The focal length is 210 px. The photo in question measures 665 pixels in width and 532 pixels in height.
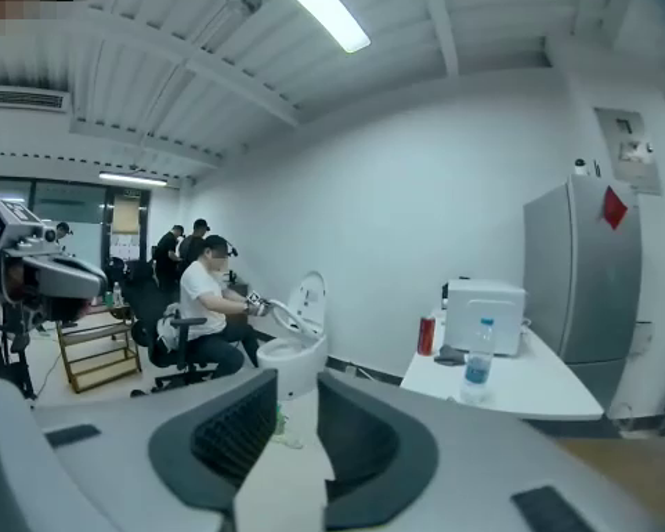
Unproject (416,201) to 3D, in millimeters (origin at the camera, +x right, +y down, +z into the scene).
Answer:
(671, -505, 1582)

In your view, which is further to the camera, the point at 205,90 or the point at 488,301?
the point at 205,90

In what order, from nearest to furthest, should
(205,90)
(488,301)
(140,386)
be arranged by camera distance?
(488,301) < (140,386) < (205,90)

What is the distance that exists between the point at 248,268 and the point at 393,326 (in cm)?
194.8

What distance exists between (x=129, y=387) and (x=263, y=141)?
318.3 centimetres

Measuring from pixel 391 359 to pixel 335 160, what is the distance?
75.32 inches

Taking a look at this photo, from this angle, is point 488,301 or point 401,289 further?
point 401,289

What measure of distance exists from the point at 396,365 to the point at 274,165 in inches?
100.44

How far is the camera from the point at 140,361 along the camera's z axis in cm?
137.6

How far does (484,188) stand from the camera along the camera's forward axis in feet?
4.313

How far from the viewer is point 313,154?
2.078 m

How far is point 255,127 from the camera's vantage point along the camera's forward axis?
2374 mm

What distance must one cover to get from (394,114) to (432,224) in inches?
41.50

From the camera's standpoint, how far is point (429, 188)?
5.006ft

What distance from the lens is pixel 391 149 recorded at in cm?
166.0

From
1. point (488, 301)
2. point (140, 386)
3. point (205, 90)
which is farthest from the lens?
point (205, 90)

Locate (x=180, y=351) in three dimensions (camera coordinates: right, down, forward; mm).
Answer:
(-968, 569, 1078)

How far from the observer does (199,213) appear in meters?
3.455

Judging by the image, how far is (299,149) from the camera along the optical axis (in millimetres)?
2176

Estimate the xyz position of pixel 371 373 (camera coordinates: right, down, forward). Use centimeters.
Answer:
(37.0, 97.2, 178.3)

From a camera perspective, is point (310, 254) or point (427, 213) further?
point (310, 254)

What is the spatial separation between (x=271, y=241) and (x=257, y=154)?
1.297 meters

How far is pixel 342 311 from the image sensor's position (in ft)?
6.394
